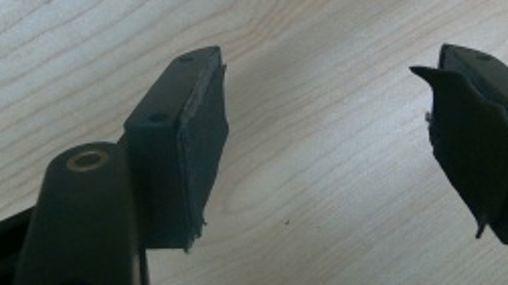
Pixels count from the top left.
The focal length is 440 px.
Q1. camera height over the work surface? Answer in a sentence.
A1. The camera is 17.0 cm above the work surface.

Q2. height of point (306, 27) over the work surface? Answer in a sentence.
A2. Relative to the work surface, the height of point (306, 27) is 0.0 cm.

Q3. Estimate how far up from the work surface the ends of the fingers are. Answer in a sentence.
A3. The fingertips are 6.4 cm off the work surface.

